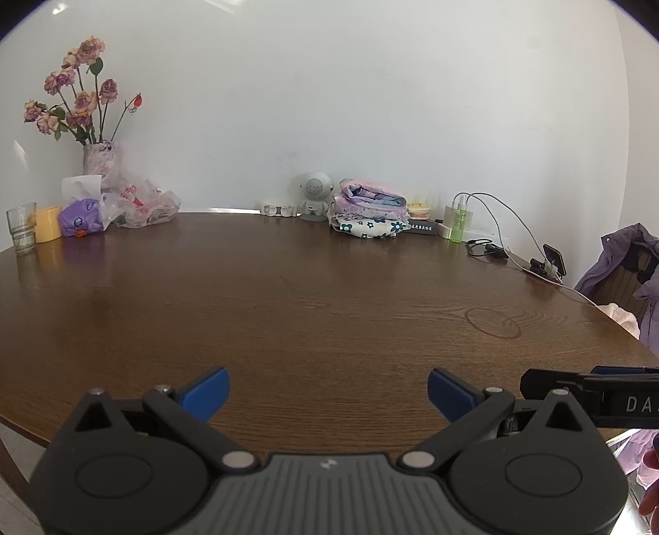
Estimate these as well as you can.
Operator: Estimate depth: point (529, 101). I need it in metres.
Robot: 0.699 metres
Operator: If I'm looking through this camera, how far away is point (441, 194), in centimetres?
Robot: 84.7 centimetres
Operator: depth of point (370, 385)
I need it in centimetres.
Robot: 22.7 centimetres
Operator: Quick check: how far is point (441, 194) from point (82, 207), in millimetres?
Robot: 987 millimetres
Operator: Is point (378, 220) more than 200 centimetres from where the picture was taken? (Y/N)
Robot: N
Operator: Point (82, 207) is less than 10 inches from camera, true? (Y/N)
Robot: N
